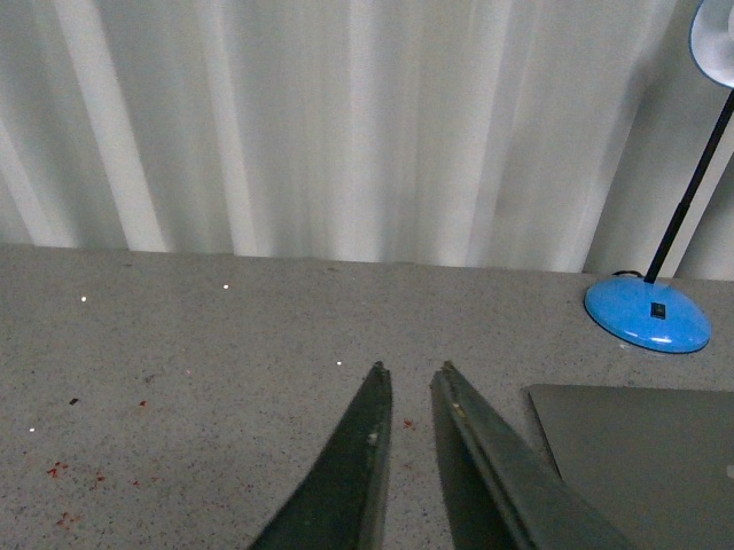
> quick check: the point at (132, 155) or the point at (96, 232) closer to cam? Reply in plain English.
I'd say the point at (132, 155).
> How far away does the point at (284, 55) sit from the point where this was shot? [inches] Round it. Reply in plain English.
Maybe 20 inches.
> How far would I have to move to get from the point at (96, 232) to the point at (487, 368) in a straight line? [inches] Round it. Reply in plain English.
Straight line: 23 inches.
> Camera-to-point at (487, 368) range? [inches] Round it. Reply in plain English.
Somewhere near 18 inches.
